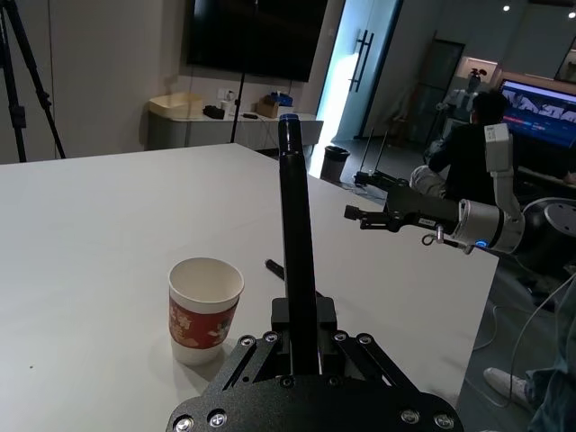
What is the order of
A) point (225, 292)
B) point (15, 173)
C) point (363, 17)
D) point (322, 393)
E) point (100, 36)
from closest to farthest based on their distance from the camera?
point (322, 393) < point (225, 292) < point (15, 173) < point (100, 36) < point (363, 17)

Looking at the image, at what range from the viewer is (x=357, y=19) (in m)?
4.154

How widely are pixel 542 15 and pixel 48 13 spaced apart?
5.808 metres

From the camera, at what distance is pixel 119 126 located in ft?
8.724

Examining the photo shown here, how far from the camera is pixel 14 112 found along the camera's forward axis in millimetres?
1160

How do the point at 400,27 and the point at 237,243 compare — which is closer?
the point at 237,243

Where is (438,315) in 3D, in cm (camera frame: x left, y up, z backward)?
(-28.8, -18.1, -66.8)

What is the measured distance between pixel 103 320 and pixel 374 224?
0.394 metres

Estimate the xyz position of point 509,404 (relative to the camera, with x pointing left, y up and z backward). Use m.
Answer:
(-0.960, -0.795, -1.507)

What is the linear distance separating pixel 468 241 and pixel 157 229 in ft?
1.796

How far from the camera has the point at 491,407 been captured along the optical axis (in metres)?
1.459

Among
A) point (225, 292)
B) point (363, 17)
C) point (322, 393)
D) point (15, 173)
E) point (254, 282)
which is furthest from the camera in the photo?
point (363, 17)

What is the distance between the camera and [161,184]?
875 mm

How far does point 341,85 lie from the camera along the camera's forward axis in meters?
4.595

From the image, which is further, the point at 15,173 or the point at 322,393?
the point at 15,173

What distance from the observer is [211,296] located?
17.95 inches

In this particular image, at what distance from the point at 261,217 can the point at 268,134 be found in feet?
9.571

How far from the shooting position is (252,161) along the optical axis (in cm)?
116.3

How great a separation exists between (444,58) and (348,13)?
2151 mm

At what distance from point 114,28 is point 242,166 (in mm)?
1920

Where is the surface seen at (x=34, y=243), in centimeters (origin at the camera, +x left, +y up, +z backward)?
(43.2, -4.1, -60.0)

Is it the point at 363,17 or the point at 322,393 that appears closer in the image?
the point at 322,393

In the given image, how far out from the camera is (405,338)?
57.8 cm
